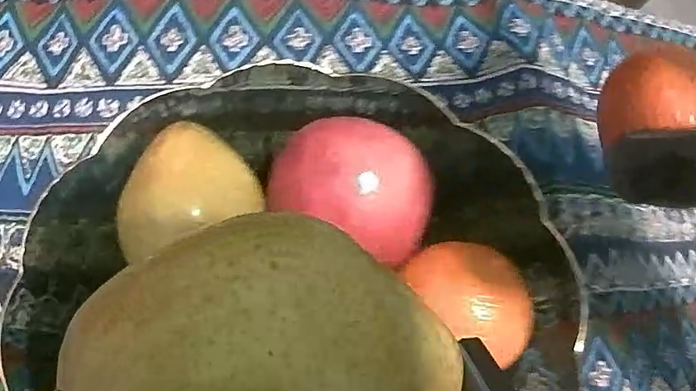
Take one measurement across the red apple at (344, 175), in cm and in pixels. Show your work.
True size: about 6.5 cm
Endpoints: (284, 147), (429, 215)
Size in the image = sqrt((429 - 284)^2 + (215 - 147)^2) = 160 px
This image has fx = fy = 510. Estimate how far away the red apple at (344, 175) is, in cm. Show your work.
Depth = focal length * true size / size in the image = 510 * 6.5 / 160 = 20.7 cm
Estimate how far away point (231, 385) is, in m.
0.067
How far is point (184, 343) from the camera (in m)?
0.069
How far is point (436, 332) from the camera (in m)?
0.091
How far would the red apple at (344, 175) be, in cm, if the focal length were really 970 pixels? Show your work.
Depth = focal length * true size / size in the image = 970 * 6.5 / 160 = 39.4 cm
